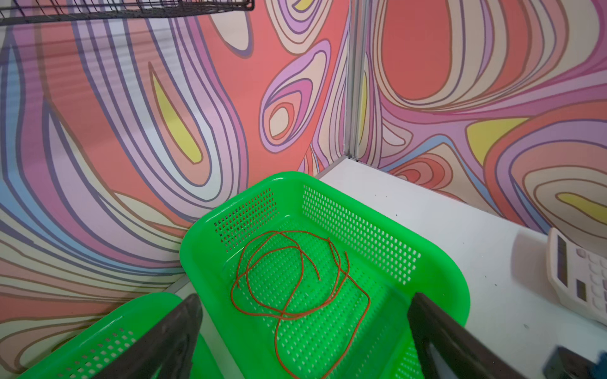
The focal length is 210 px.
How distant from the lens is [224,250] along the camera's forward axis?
0.413 m

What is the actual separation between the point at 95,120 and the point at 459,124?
0.656 metres

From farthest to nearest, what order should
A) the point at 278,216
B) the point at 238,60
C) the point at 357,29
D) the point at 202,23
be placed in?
the point at 357,29 > the point at 278,216 > the point at 238,60 > the point at 202,23

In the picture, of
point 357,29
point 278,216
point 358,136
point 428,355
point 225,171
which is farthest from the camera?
point 358,136

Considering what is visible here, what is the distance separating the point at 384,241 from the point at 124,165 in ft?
1.340

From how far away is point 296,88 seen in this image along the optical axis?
1.586 ft

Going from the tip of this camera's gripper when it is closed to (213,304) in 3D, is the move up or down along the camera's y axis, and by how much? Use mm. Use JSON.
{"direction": "down", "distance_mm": 87}

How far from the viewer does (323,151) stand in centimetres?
64.0

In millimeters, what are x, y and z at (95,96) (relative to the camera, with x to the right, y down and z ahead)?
(-261, -104, 263)

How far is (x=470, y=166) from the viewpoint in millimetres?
506

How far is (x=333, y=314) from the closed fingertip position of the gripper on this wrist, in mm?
277

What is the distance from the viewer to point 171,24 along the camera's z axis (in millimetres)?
290

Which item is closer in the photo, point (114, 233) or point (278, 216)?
point (114, 233)

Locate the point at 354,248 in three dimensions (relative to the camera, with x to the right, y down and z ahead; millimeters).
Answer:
(92, 109, 396)

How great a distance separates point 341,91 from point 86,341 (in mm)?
653

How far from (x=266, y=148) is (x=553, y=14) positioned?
0.524 metres

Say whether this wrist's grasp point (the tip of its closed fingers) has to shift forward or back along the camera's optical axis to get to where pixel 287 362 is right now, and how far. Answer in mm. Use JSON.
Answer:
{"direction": "forward", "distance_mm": 197}

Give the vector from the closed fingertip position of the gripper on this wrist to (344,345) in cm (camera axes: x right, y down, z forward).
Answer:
(5.7, 16.1, 20.6)

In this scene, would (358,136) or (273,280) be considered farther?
(358,136)

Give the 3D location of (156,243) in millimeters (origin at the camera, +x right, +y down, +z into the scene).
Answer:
(-264, 95, 374)

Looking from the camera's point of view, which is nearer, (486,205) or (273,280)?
(273,280)

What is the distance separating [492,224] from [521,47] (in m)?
0.308

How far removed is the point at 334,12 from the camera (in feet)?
1.572

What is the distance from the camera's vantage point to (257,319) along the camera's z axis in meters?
0.335

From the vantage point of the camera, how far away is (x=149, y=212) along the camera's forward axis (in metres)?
0.350

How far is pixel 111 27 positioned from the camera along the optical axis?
252 mm

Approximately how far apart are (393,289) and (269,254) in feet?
0.755
